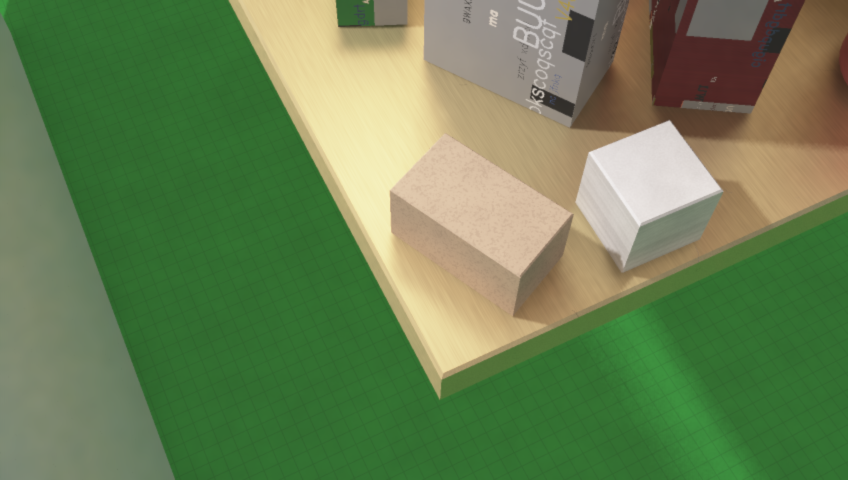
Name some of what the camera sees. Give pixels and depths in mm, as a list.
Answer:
- box (479,222): 463 mm

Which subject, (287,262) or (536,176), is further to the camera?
(287,262)

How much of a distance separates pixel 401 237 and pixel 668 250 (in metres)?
0.136

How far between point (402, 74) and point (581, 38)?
0.391 ft

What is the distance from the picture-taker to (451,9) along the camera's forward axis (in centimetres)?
52.0

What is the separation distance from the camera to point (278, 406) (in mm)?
1314

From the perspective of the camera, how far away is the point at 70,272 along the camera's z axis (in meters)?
1.055

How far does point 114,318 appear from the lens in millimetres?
1357

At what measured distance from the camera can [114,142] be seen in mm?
1534

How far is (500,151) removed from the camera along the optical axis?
1.755 ft

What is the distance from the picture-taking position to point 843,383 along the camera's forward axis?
1340mm

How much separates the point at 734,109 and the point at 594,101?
0.255ft

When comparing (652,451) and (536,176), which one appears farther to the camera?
(652,451)

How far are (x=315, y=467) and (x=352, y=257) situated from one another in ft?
1.038

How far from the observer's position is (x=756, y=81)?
0.526 m

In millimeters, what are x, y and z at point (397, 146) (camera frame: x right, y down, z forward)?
(-15, -51, 536)

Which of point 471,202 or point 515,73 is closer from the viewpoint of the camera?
point 471,202

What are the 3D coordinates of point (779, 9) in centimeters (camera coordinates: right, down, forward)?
(17.4, -11.3, 48.0)
